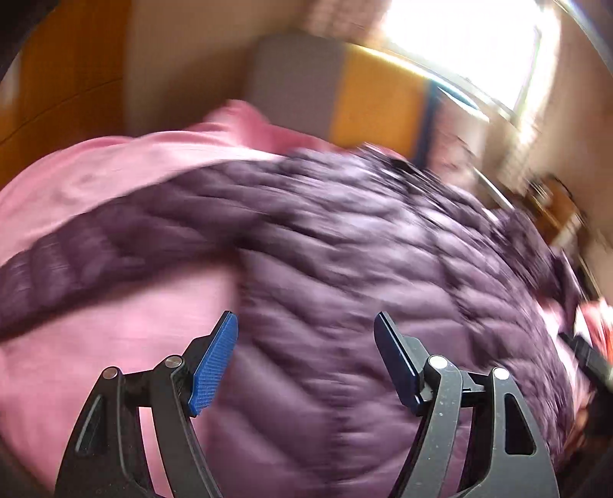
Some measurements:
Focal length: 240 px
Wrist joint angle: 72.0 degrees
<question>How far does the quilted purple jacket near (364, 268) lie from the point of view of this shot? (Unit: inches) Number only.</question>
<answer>8.5</answer>
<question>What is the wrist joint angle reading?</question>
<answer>72.0 degrees</answer>
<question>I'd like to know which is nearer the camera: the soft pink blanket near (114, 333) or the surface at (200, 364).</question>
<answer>surface at (200, 364)</answer>
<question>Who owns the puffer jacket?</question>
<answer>I can't tell from the photo who owns the jacket.</answer>
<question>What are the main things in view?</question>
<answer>A puffer jacket, bedding, a window and gripper fingers</answer>
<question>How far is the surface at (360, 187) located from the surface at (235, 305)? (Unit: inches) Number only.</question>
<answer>9.2</answer>
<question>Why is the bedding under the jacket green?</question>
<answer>It isn't green; it's pink.</answer>
